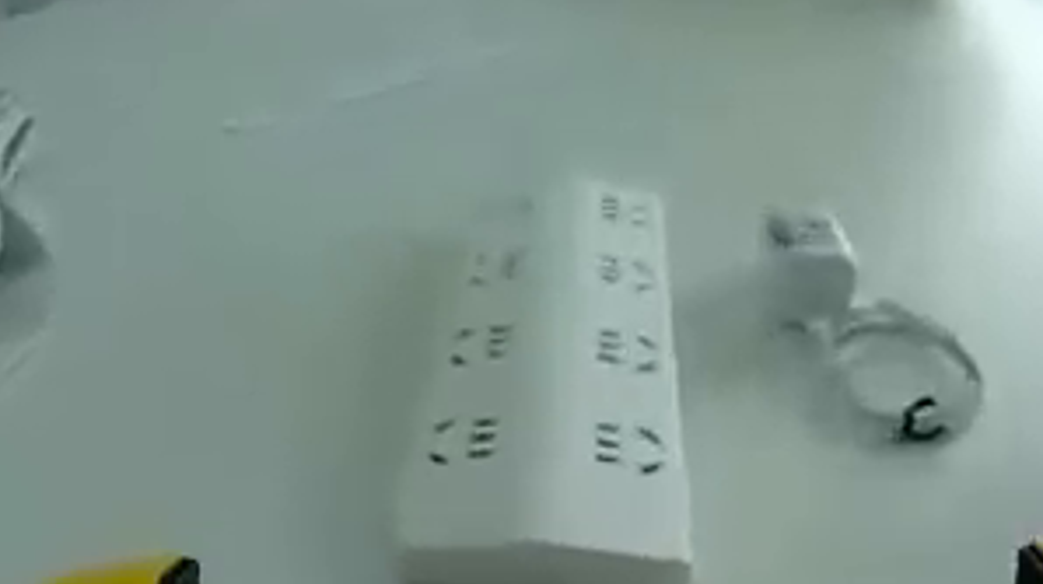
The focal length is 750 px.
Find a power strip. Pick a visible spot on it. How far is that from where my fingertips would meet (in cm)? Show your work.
Where the fingertips would meet: pixel (578, 507), depth ≈ 12.4 cm
Power strip: pixel (561, 431), depth ≈ 22.6 cm
Forward = object depth − fingertip depth = 22.6 − 12.4 = 10.2 cm
Right of the fingertips ≈ -0.7 cm
Down from the fingertips ≈ 1.5 cm
Distance = √(forward² + right² + down²) = √(10.2² + (-0.7)² + 1.5²) = 10.3 cm
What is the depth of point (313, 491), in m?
0.236
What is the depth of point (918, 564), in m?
0.216
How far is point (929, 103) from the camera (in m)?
0.532
